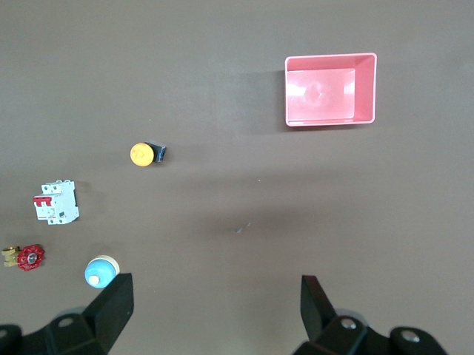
[request] What lateral offset separates the yellow button at x=142, y=154 from the gripper's fingertips?
[reply] Left 145 mm.
[request] Given the gripper's current pointing direction, how far ahead of the fingertips is the yellow button at x=142, y=154?
[reply] 318 mm.
